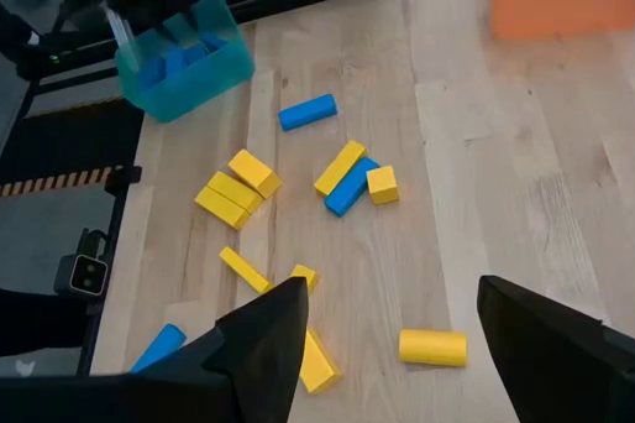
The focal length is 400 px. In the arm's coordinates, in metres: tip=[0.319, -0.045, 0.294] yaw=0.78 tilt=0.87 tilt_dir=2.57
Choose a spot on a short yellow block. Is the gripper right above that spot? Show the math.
Short yellow block: at (247, 166)
Where the gripper would land: (449, 389)
Gap right in the picture ≈ -0.216 m
Gap up in the picture ≈ 0.257 m
Picture right, in the arm's axes = (cos(yaw), sin(yaw)) = (cos(0.78), sin(0.78)) = (0.711, 0.703)
Picture up, in the arm's axes = (-sin(yaw), cos(yaw)) = (-0.703, 0.711)
Move = gap right · picture right + gap up · picture up = -0.216 · (0.711, 0.703) + 0.257 · (-0.703, 0.711) = (-0.334, 0.031) m
New position = tip + move = (0.319, -0.045) + (-0.334, 0.031) = (-0.015, -0.014) m
Distance to move = √((-0.334)² + 0.031²) = 0.335 m
Lined up (within 0.02 m)? 0.335 ≥ 0.02, so no
